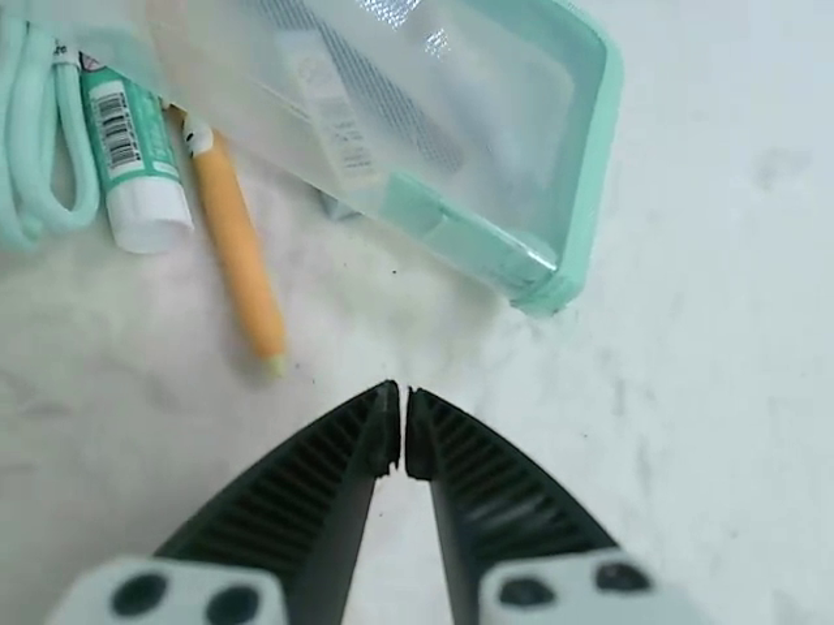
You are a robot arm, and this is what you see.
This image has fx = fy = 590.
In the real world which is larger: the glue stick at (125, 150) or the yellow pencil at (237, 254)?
the yellow pencil
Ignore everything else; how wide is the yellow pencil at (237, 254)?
about 1.2 cm
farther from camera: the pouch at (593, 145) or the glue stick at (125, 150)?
the pouch
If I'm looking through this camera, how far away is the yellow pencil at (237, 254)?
about 16.0 cm
